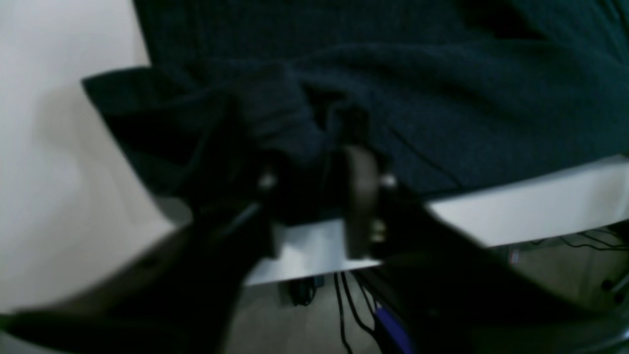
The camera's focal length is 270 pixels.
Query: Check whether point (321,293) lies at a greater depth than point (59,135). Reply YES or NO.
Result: YES
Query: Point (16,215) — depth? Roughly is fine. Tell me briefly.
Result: 10 cm or so.
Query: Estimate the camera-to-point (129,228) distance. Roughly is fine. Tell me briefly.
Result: Looks like 11 cm.
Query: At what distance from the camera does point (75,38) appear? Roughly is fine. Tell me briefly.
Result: About 10 cm from the camera.
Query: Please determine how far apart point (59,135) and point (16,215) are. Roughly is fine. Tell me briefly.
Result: Estimated: 3 cm.
